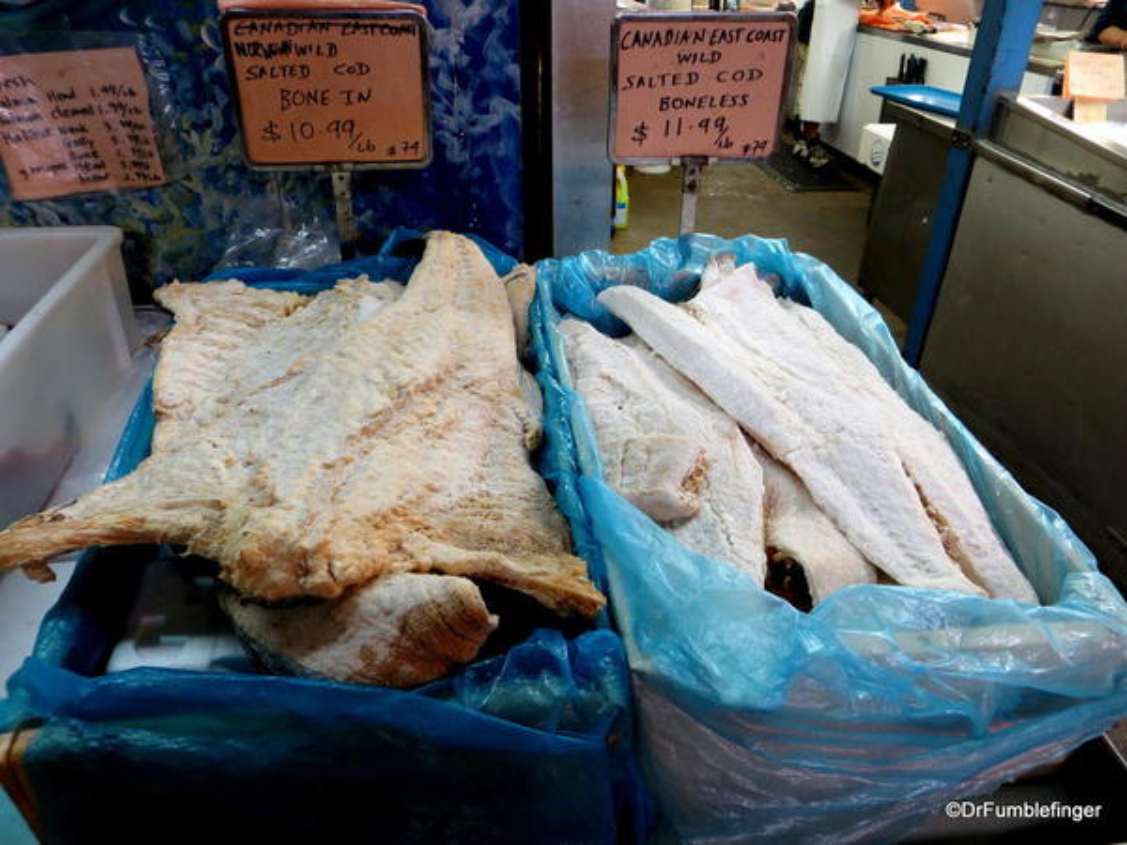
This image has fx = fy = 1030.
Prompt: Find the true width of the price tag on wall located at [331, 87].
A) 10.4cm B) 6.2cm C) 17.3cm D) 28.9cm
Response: C

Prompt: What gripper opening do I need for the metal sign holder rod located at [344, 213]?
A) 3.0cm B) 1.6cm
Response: B

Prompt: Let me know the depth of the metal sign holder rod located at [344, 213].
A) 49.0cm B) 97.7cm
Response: B

